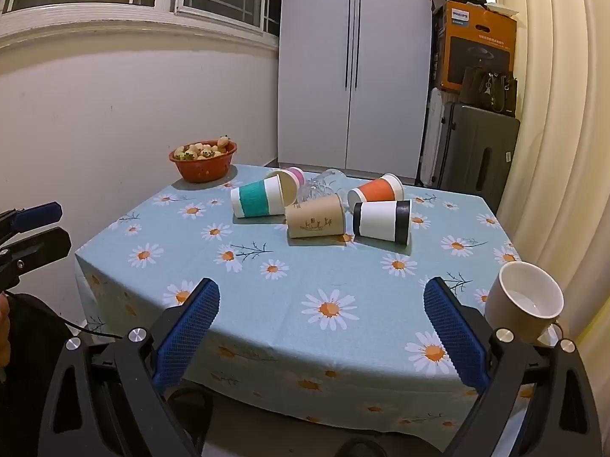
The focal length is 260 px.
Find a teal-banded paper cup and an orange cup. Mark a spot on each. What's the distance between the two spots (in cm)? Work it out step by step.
Teal-banded paper cup: pixel (255, 199), depth ≈ 44.4 cm
Orange cup: pixel (387, 187), depth ≈ 47.5 cm
Gap in the image plane ≈ 23.9 cm
Depth gap = 47.5 - 44.4 = 3.1 cm
Straight-line distance = √(gap in the image plane² + depth gap²) = √(23.9² + 3.1²) = 24.1 cm
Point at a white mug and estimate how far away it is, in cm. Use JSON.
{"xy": [525, 299], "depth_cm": 25.9}
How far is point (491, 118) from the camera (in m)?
0.980
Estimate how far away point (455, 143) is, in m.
1.116
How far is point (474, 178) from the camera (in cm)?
112.8
